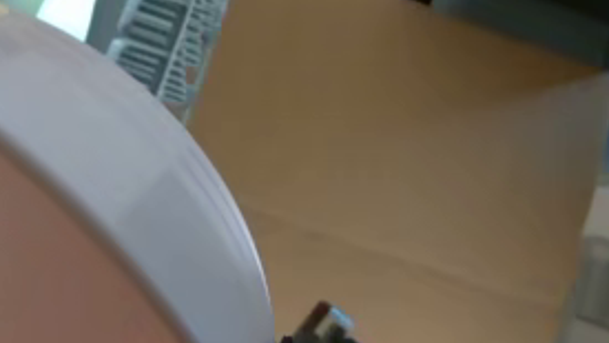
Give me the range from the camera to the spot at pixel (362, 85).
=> around 115.5 cm
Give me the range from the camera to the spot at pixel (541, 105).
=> around 120.3 cm
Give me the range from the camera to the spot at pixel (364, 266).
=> around 115.3 cm
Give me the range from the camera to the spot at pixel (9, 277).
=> around 11.5 cm
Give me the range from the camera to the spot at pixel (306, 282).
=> around 113.8 cm
